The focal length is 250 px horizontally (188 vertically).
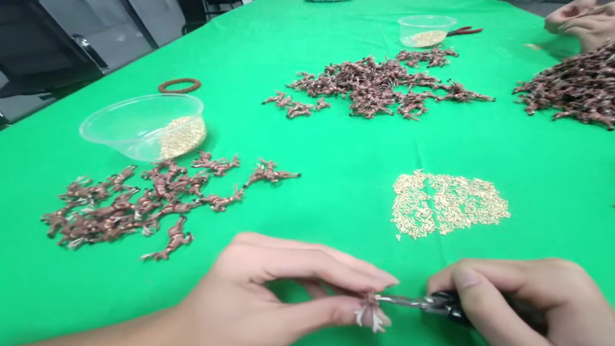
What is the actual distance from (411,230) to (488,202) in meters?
0.09

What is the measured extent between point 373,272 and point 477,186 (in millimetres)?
185

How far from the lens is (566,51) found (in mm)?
526

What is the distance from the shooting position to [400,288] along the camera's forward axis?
0.19 metres

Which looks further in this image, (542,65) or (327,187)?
(542,65)

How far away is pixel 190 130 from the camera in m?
0.34

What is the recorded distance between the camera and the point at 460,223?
227mm

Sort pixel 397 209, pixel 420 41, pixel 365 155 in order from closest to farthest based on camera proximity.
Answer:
pixel 397 209 < pixel 365 155 < pixel 420 41

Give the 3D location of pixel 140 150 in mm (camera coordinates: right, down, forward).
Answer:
(-228, -41, 350)

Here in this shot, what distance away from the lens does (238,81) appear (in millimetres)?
508

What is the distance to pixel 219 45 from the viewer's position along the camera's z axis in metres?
0.72

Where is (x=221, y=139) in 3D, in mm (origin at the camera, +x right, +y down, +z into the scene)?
(-124, -65, 360)

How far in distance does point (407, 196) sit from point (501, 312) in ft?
0.49

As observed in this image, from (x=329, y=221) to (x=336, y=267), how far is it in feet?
0.33

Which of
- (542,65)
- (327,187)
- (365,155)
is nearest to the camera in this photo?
(327,187)

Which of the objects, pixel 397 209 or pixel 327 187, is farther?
pixel 327 187

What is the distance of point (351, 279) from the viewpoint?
14.1cm

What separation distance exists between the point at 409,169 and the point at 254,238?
0.668ft

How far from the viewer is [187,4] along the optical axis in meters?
1.63

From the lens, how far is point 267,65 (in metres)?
0.57

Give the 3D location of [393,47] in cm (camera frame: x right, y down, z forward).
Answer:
(22.9, -44.6, 61.9)

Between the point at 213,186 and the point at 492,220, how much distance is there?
29.4 cm
